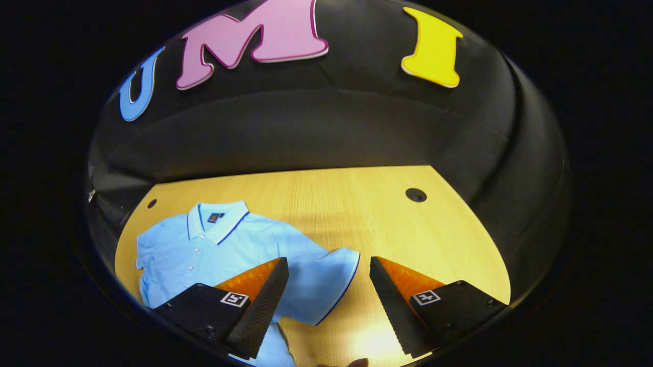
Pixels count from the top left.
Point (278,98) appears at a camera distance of 282 millimeters.
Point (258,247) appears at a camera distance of 263 millimeters.
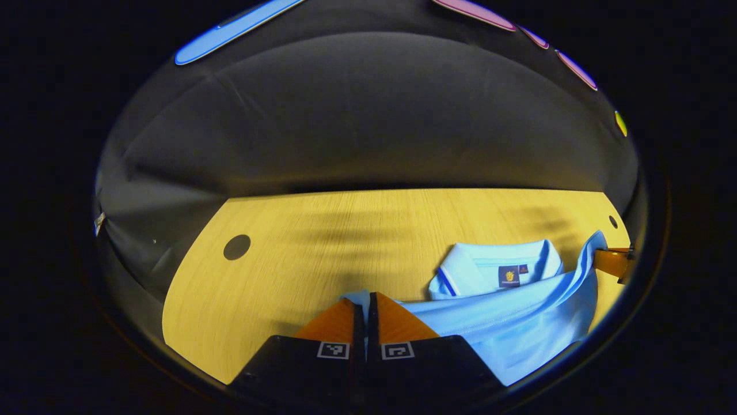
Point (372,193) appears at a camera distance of 298 millimeters.
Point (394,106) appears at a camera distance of 177 millimeters.
